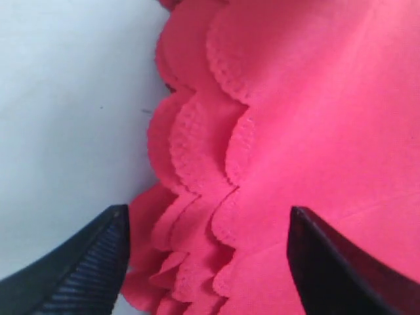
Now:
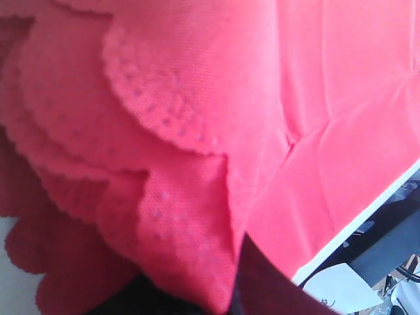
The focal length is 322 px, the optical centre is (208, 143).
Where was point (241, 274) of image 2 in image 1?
on the gripper
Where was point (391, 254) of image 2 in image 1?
out of view
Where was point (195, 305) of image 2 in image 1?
on the gripper
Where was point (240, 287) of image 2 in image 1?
on the gripper
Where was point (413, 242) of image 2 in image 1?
out of view
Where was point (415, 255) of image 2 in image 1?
out of view
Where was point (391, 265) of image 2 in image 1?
out of view
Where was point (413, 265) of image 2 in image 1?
out of view
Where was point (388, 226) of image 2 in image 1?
out of view
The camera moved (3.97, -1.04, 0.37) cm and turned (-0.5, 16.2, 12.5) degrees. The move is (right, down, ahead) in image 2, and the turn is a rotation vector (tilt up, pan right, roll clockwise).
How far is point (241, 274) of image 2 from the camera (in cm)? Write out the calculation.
Same point in image 1: it moves with the camera, so can't triangulate
Estimated depth ≈ 7.4 cm
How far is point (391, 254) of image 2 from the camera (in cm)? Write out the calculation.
Same point in image 1: out of view, so can't triangulate
Estimated depth ≈ 49.2 cm
